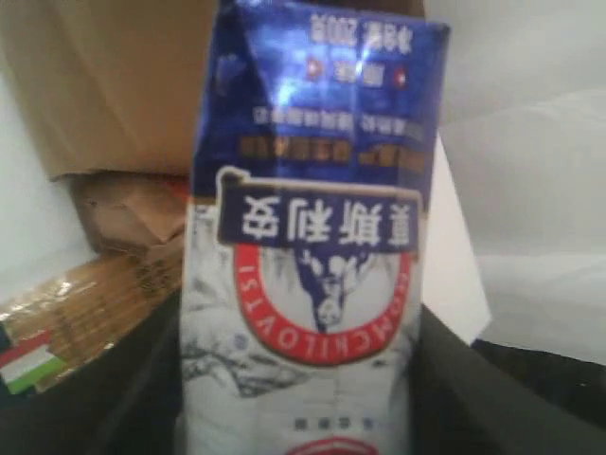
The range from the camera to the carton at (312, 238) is 2.8 inches.
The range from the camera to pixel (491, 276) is 30.6 inches.
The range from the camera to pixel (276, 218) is 2.8 inches.
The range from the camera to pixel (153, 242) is 11.3 inches.
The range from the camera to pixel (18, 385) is 12.6 inches.
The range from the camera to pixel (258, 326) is 2.8 inches.
